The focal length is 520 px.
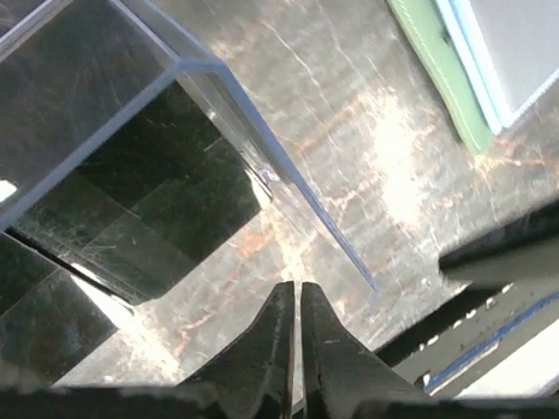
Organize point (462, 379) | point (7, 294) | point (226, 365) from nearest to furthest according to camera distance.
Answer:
point (226, 365) < point (7, 294) < point (462, 379)

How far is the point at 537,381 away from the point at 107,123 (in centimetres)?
54.9

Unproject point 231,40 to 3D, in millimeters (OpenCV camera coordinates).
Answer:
(-13, -48, 150)

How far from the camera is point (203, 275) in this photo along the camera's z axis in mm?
199

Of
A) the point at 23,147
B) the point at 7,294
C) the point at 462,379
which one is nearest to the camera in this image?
the point at 23,147

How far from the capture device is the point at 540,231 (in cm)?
9.8

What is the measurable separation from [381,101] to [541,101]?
10.2 cm

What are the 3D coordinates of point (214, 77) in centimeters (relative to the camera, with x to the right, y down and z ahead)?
(-1.9, -3.8, 15.4)

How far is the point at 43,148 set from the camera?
5.43 inches

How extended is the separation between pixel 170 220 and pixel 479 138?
0.458ft

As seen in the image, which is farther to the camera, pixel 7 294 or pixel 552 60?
pixel 552 60

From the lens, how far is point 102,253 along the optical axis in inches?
6.65

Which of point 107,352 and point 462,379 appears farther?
point 462,379

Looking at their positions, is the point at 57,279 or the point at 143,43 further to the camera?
the point at 57,279

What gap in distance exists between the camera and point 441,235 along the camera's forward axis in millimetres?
269

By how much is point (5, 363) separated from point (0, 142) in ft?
0.27

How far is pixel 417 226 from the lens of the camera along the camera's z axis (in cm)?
25.2

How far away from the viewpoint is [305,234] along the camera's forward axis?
215 mm

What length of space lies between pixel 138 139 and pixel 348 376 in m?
0.10

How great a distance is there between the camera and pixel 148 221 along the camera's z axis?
17.1 centimetres

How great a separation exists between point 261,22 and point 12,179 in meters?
0.08

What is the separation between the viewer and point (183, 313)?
20.6 centimetres

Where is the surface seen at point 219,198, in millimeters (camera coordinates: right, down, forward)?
(-20, -4, 180)
